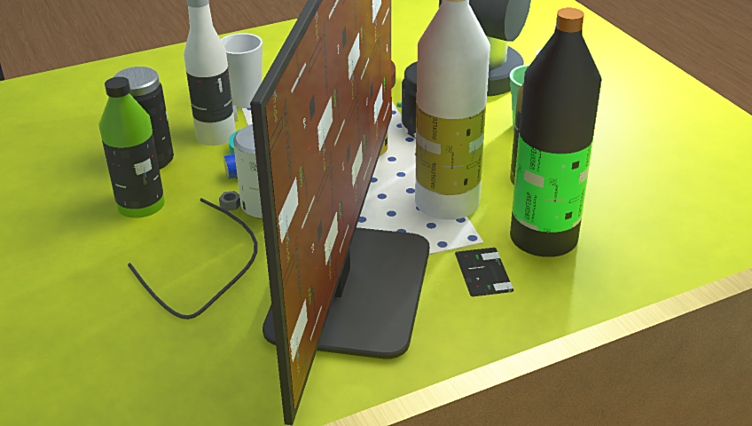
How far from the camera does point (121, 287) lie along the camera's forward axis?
115.5cm

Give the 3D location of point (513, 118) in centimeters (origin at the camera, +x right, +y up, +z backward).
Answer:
(20.6, 14.2, -141.9)

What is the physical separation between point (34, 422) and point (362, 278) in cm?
40.0

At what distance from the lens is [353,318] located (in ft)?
3.57

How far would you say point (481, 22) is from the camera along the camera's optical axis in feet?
4.75

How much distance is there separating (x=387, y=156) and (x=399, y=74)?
0.25 meters

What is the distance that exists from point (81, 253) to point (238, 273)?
0.701 ft

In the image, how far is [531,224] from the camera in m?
1.17

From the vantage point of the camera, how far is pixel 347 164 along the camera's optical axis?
3.339ft

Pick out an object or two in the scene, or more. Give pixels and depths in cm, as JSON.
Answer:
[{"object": "bottle", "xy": [130, 153], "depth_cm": 120.6}]

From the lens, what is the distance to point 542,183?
1.13m

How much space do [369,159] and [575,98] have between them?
26.1cm

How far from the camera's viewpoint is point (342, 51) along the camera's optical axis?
3.071 feet

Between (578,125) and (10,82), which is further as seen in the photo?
(10,82)

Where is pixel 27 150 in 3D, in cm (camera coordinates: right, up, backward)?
(-51.8, 9.3, -140.3)

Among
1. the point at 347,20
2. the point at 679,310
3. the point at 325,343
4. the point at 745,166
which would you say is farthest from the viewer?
the point at 745,166

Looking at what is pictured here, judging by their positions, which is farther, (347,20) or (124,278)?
(124,278)

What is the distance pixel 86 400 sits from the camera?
3.310 feet
